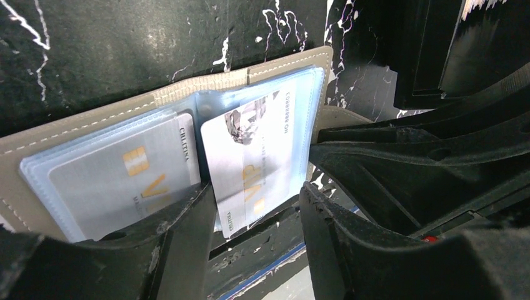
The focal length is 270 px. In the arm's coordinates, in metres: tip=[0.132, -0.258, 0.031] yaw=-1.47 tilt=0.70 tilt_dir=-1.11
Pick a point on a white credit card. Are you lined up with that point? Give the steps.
White credit card: at (247, 135)
Spot straight below the gripper: (249, 178)
Offset right in the image ≈ 0.000 m
Offset up in the image ≈ 0.029 m
Image right, in the arm's axes = (cos(yaw), sin(yaw)) = (cos(-1.47), sin(-1.47)) = (0.101, -0.995)
Image up, in the arm's axes = (-sin(yaw), cos(yaw)) = (0.995, 0.101)
Move = offset right · image right + offset up · image up = 0.000 · (0.101, -0.995) + 0.029 · (0.995, 0.101) = (0.029, 0.003) m
Target = tip + move = (0.132, -0.258) + (0.029, 0.003) = (0.161, -0.255) m
Distance to move = √(0.029² + 0.003²) = 0.029 m
Lined up (within 0.02 m)? 0.029 ≥ 0.02, so no
